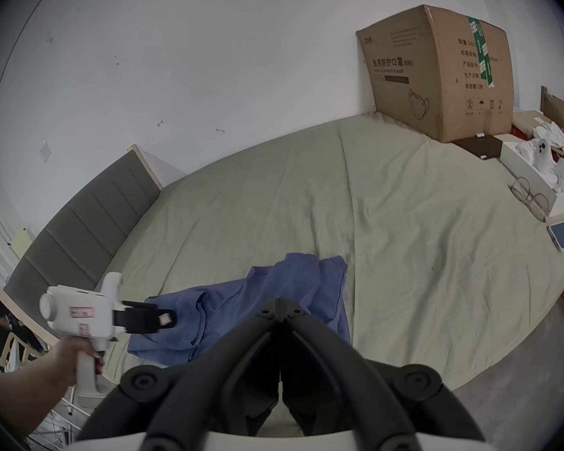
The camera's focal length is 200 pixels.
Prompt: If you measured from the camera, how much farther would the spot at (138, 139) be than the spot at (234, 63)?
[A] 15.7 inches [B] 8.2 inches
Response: B

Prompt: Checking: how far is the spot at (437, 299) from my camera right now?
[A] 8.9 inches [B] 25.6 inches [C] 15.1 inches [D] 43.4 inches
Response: A

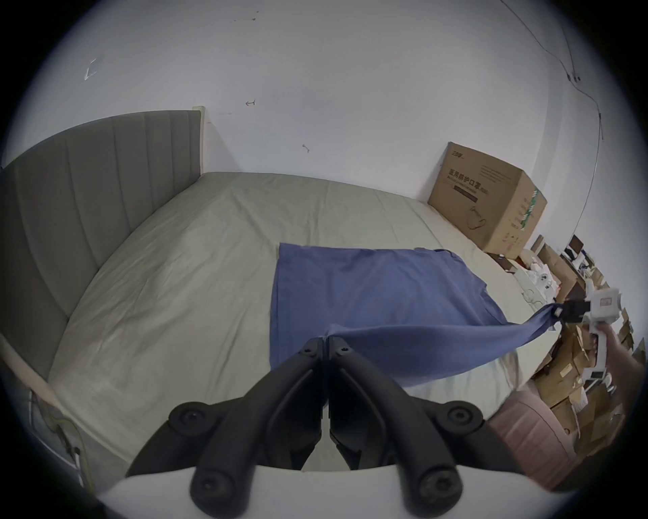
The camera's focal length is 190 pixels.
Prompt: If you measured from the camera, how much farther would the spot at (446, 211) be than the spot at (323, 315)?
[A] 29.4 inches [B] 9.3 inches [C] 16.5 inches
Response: A

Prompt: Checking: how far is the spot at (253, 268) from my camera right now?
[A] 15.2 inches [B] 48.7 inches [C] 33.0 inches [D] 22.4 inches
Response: A

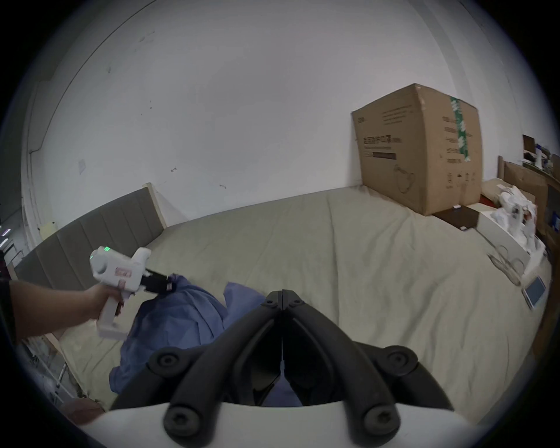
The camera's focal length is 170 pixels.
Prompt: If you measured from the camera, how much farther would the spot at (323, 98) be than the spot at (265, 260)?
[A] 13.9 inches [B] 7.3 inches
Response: A

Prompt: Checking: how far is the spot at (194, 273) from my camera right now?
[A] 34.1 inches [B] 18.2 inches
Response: B

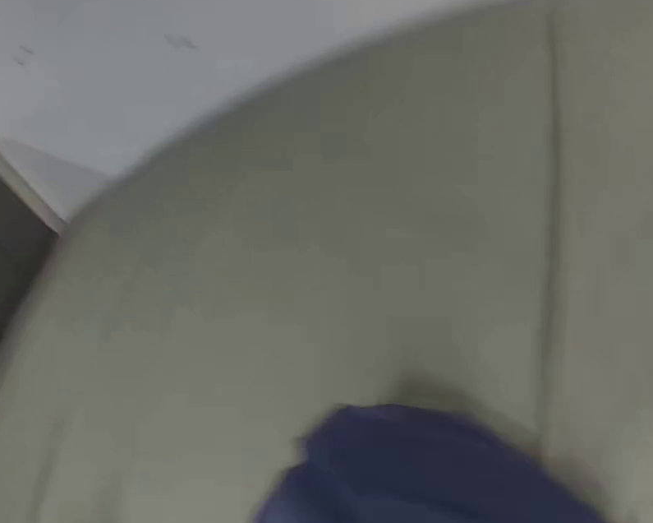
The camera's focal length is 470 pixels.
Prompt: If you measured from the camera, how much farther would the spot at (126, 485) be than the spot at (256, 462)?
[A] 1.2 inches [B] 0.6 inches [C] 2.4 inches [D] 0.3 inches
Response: C

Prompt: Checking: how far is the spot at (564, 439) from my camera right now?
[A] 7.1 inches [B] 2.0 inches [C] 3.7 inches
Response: A

